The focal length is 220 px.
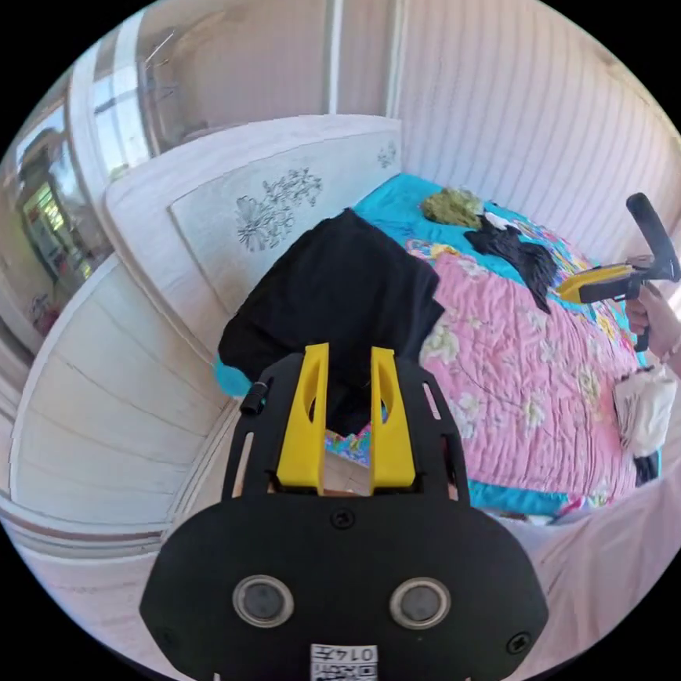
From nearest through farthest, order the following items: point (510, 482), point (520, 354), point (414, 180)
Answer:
1. point (510, 482)
2. point (520, 354)
3. point (414, 180)

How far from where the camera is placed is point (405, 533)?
4.0 cm

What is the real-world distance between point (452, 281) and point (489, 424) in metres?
0.594

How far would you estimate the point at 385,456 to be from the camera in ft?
0.213

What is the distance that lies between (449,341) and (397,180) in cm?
161.0

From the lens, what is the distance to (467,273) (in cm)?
87.5

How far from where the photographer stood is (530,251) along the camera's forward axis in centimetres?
100.7

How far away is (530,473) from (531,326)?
1.970 ft

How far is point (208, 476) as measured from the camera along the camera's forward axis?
0.928 m

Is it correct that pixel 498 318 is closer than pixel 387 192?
Yes

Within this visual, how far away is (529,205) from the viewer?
1366 mm

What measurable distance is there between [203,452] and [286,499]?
125.8 centimetres

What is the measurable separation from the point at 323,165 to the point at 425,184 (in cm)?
122.1

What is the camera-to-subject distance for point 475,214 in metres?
1.197

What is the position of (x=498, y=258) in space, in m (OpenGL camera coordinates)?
(0.874, 0.461, -0.987)

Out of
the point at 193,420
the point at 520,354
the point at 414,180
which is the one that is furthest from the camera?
the point at 414,180

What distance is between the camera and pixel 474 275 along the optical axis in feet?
2.857

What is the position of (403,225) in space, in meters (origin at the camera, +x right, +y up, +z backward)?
(0.343, 0.644, -1.105)

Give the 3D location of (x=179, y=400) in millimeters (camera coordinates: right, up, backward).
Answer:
(-647, -235, -727)

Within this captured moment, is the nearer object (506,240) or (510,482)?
(510,482)

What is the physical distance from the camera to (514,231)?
1.168 metres

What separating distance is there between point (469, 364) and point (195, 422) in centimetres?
114.1

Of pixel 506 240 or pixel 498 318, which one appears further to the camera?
pixel 506 240
